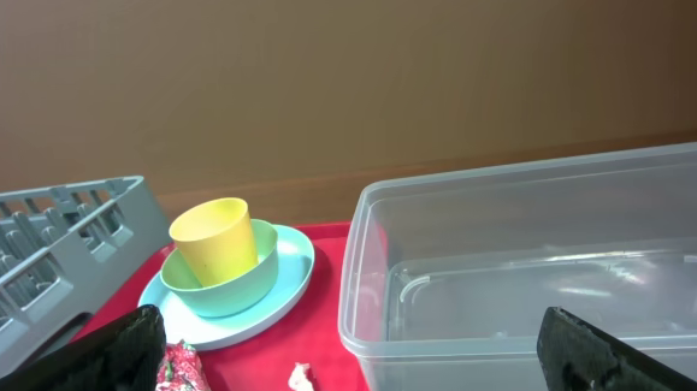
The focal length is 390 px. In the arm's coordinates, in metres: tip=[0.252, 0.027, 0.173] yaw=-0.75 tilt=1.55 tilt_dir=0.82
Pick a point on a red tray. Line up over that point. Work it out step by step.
Red tray: pixel (249, 367)
Spot straight below the gripper: below the picture
Offset right in the picture ≈ -0.120 m
Offset up in the picture ≈ 0.151 m
Picture right, in the arm's axes = (cos(yaw), sin(yaw)) = (cos(-0.75), sin(-0.75)) = (0.732, -0.682)
Picture up, in the arm's axes = (-sin(yaw), cos(yaw)) = (0.682, 0.732)
Move = offset right · picture right + offset up · picture up = -0.120 · (0.732, -0.682) + 0.151 · (0.682, 0.732) = (0.015, 0.192) m
New position = tip + move = (0.252, 0.027) + (0.015, 0.192) = (0.267, 0.219) m
Length of the move = √(0.015² + 0.192²) = 0.193 m
Lined up to begin with (within 0.02 m)? 0.193 ≥ 0.02, so no
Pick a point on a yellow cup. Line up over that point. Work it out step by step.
Yellow cup: pixel (212, 235)
Spot straight below the gripper: below the picture
Offset right in the picture ≈ -0.142 m
Offset up in the picture ≈ 0.216 m
Picture right, in the arm's axes = (cos(yaw), sin(yaw)) = (cos(-0.75), sin(-0.75)) = (0.732, -0.682)
Picture up, in the arm's axes = (-sin(yaw), cos(yaw)) = (0.682, 0.732)
Move = offset right · picture right + offset up · picture up = -0.142 · (0.732, -0.682) + 0.216 · (0.682, 0.732) = (0.043, 0.255) m
New position = tip + move = (0.252, 0.027) + (0.043, 0.255) = (0.295, 0.282) m
Length of the move = √(0.043² + 0.255²) = 0.259 m
Lined up to begin with (within 0.02 m)? 0.259 ≥ 0.02, so no
